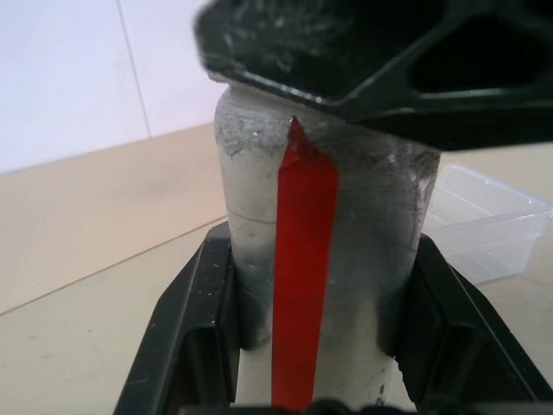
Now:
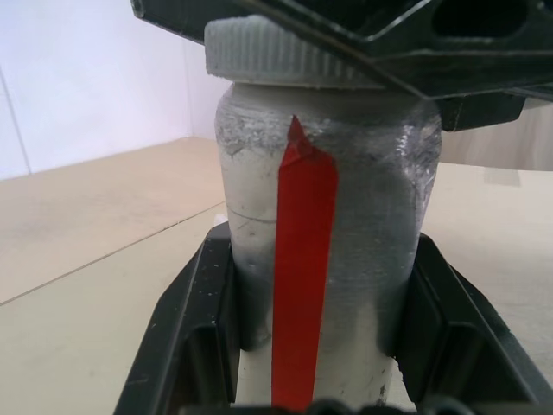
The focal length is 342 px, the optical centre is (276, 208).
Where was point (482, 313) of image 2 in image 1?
on the gripper
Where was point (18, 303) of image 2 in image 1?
[145, 253]
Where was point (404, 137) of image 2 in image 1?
moved
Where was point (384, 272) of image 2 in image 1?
on the gripper
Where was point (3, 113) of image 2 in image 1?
[130, 85]
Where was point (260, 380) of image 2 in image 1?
moved
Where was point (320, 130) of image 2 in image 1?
moved
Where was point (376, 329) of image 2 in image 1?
on the gripper
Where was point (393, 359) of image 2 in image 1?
on the gripper
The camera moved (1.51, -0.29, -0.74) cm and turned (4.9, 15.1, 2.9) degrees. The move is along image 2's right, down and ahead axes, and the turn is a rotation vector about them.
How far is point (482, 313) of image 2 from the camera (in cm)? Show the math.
Same point in image 1: it moves with the camera, so can't triangulate
Estimated depth ≈ 6.1 cm
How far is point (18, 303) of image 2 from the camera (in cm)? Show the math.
Same point in image 1: (145, 253)
Lens distortion: small
Without the rotation = (145, 253) rotated by (-4.9, -15.1, -2.9) degrees = (27, 303)
Parallax in x = 27 − 18 = 9 px, too small to triangulate
Estimated depth ≈ 24.4 cm
